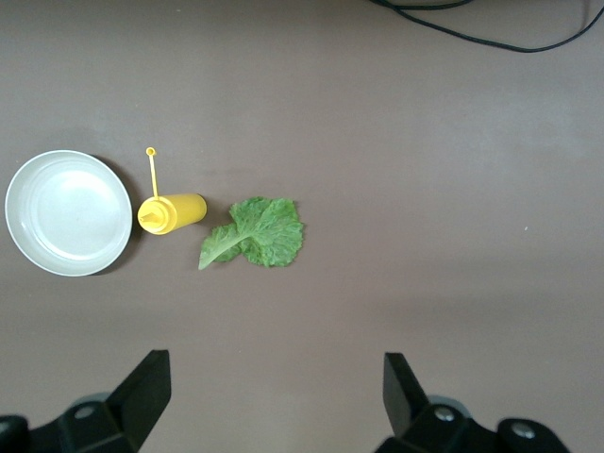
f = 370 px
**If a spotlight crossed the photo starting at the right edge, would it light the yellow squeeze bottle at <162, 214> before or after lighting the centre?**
After.

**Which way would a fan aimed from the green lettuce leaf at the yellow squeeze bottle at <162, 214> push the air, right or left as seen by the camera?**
Left.

